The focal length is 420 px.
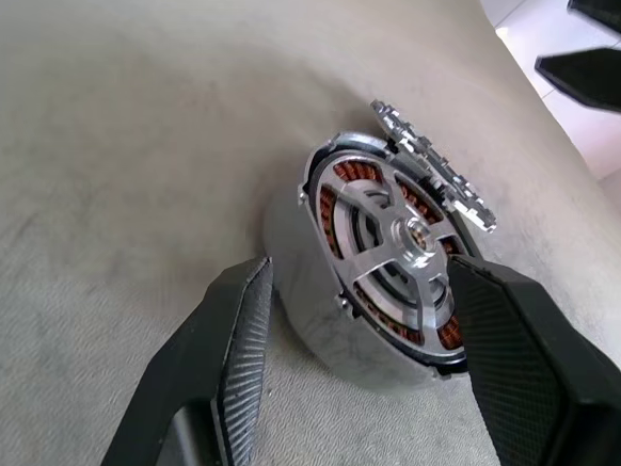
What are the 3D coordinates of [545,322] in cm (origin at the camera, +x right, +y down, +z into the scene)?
(3.7, 1.4, 6.6)

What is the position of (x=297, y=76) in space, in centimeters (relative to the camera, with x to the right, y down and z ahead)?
(-0.6, -7.1, 19.1)

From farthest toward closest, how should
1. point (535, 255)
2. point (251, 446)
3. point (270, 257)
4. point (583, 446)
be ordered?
1. point (535, 255)
2. point (270, 257)
3. point (251, 446)
4. point (583, 446)

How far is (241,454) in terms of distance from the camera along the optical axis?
70 mm

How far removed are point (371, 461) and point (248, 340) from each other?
49 millimetres

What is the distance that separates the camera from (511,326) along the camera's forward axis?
0.070 metres

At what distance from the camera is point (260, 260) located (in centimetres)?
10.9

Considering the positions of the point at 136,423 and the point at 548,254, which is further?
the point at 548,254

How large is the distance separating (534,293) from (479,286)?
1.4cm

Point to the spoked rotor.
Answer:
[394,257]

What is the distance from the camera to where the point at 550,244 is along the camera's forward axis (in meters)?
0.293

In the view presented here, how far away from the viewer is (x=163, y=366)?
65 mm

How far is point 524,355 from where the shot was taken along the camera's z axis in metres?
0.065

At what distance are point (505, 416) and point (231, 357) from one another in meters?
0.048

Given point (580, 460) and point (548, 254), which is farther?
point (548, 254)

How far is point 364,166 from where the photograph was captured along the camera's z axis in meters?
0.147

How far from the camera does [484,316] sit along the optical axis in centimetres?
8.3
